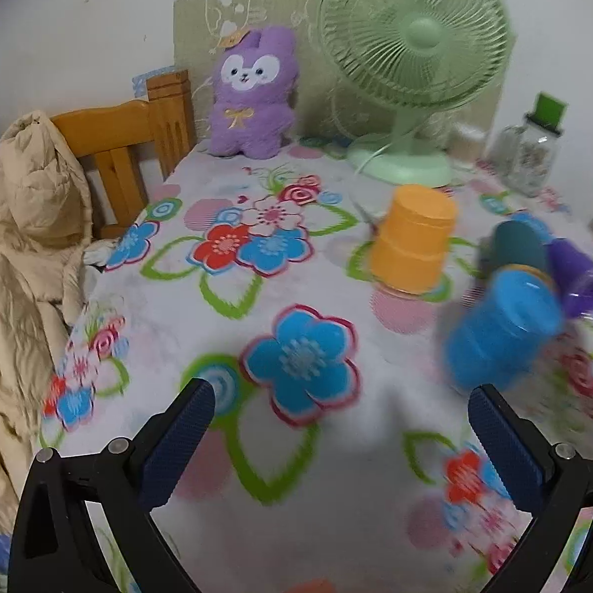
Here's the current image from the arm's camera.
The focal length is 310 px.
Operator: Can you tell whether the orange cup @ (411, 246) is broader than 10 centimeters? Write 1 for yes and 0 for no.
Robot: 0
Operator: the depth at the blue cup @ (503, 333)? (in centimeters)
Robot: Around 16.4 centimeters.
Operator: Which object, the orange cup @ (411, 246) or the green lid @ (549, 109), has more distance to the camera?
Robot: My answer is the green lid.
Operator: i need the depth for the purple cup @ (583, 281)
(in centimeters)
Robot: Roughly 21.7 centimeters.
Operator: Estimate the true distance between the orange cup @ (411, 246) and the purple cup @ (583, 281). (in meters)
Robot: ~0.174 meters
